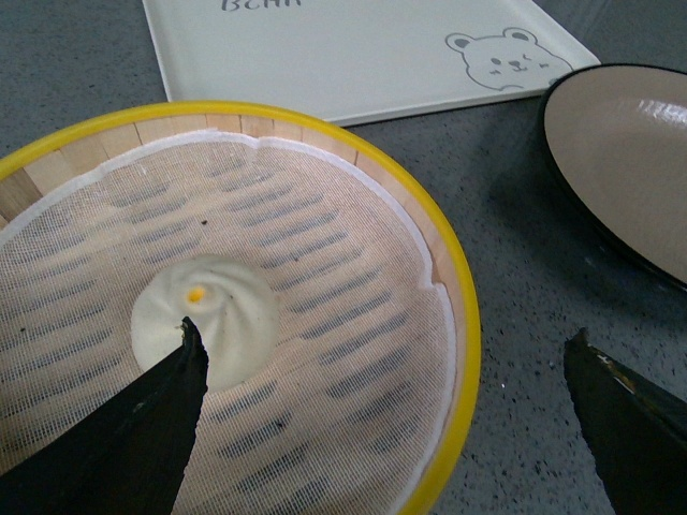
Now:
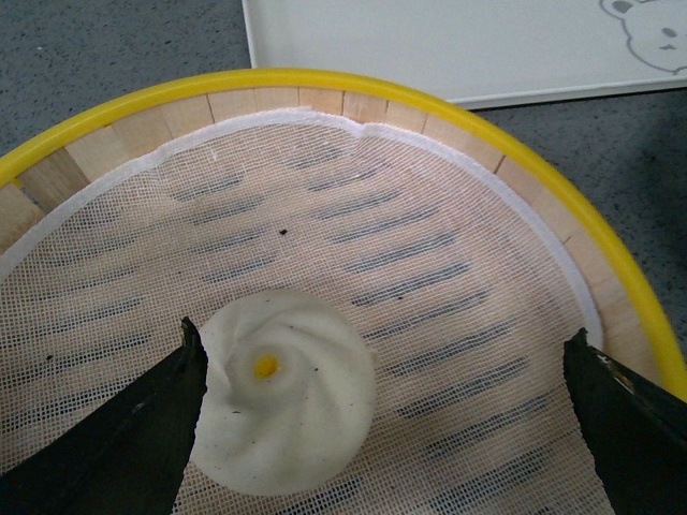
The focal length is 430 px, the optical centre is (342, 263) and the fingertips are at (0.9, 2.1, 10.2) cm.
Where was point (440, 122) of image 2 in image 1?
[312, 132]
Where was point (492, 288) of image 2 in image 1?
[362, 246]
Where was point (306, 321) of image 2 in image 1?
[223, 268]
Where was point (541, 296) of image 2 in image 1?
[397, 248]
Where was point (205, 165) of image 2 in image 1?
[137, 178]
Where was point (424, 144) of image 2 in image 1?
[304, 149]
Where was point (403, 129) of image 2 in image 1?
[287, 139]
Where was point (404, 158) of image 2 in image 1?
[291, 161]
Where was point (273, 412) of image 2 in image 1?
[203, 325]
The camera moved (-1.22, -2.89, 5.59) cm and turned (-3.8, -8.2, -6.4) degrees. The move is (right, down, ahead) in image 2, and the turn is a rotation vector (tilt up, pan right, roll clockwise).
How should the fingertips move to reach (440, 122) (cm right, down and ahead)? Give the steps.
In image 1: (312, 132)
Lens distortion: small
With the camera's turn undone = (312, 132) rotated by (3.8, 8.2, 6.4) degrees = (390, 101)
Disparity in x = 390 - 440 = -50 px
Pixels from centre = 390 - 342 = 48 px
Depth = (focal length · move right - pixels from centre · move ahead) / disparity = (430 · (-1.22) - 48 · 5.59) / (-50) = (-524.6 - 268.32) / (-50) = -792.92 / (-50) = 15.9 cm
Right of the camera = (x - centre x) · depth / focal length = (440 - 342) · 15.9 / 430 = 3.6 cm
Down from the camera = (y - centre y) · depth / focal length = (122 - 263) · 15.9 / 430 = -5.2 cm
From the fingertips = (right, down, depth) - fingertips = (3.6, -5.2, 15.9) - (0.9, 2.1, 10.2) = (2.7, -7.3, 5.7) cm
Would closing now pinch that exact spot? no
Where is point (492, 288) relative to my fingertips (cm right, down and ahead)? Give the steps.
In image 1: (362, 246)
Lens distortion: small
With the camera's turn undone = (362, 246) rotated by (3.8, 8.2, 6.4) degrees = (428, 223)
Disparity in y = 223 - 288 = -65 px
Pixels from centre = 223 - 263 = -40 px
Depth = (focal length · move down - pixels from centre · move ahead) / disparity = (430 · (-2.89) - (-40) · 5.59) / (-65) = (-1242.7 - (-223.6)) / (-65) = -1019.1 / (-65) = 15.7 cm
Right of the camera = (x - centre x) · depth / focal length = (492 - 342) · 15.7 / 430 = 5.5 cm
Down from the camera = (y - centre y) · depth / focal length = (288 - 263) · 15.7 / 430 = 0.9 cm
From the fingertips = (right, down, depth) - fingertips = (5.5, 0.9, 15.7) - (0.9, 2.1, 10.2) = (4.6, -1.2, 5.5) cm
Would closing now pinch that exact spot? no
